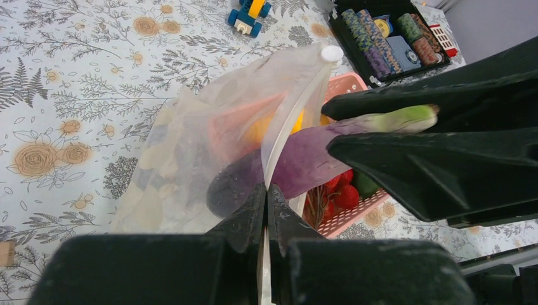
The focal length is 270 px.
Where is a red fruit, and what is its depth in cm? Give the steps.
Position in the image: (346, 197)
Endpoints: (338, 206), (355, 189)
Size in the image = sqrt((355 - 338)**2 + (206 - 189)**2) = 24 px
Real size ~ 3.6 cm
Depth = focal length * real size / size in the image = 270 * 3.6 / 24 = 40.5 cm
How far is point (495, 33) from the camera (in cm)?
75.5
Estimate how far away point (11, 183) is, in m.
0.317
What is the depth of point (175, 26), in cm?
47.4
